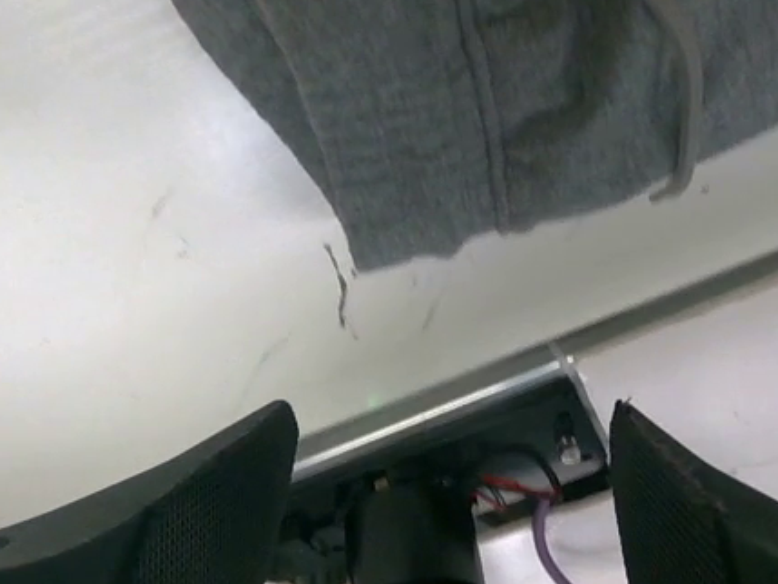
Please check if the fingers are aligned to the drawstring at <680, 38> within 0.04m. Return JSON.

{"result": false}

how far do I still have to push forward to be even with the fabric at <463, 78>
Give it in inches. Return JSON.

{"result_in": 3.5}

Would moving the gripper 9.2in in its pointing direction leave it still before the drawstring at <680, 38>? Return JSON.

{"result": false}

